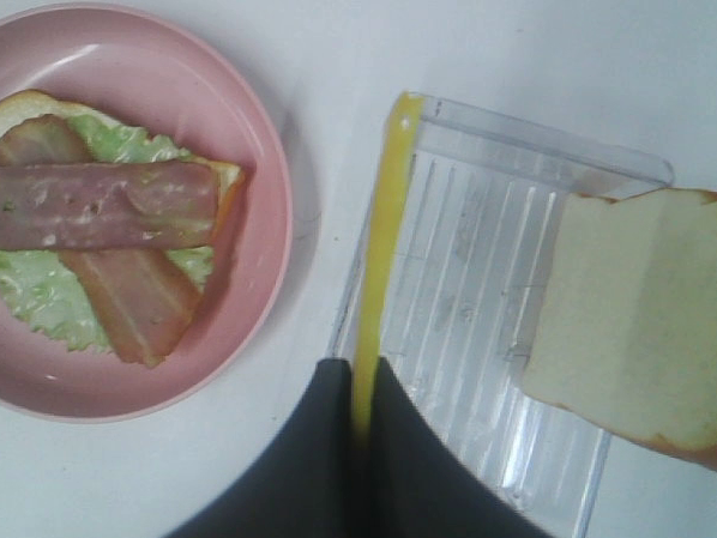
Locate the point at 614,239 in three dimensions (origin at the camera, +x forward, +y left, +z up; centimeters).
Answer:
(26.5, -11.2, 1.3)

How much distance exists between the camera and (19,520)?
1.065 feet

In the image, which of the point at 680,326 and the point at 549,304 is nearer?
the point at 680,326

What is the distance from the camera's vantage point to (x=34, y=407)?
294mm

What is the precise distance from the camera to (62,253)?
0.956ft

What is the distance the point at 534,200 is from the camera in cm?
31.8

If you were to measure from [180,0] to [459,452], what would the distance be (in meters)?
0.283

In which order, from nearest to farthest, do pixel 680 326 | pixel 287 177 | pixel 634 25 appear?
1. pixel 680 326
2. pixel 287 177
3. pixel 634 25

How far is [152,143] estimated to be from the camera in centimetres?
29.4

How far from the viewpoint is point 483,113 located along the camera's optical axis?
0.936 feet

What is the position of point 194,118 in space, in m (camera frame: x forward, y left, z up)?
(0.314, 0.087, 0.080)

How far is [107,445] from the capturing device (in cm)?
32.3

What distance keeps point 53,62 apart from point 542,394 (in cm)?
29.9

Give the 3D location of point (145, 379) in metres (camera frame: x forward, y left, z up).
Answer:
(0.311, 0.109, -0.057)

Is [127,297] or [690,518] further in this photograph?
[690,518]

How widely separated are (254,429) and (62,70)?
214 millimetres

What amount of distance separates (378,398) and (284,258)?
19.5 centimetres

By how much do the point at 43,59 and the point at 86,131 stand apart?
52mm

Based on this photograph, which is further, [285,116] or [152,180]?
[285,116]

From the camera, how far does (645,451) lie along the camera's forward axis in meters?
0.323

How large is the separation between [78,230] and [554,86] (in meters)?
0.253

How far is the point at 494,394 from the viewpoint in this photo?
0.322 m

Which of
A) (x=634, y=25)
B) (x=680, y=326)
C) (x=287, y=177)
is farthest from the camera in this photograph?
(x=634, y=25)
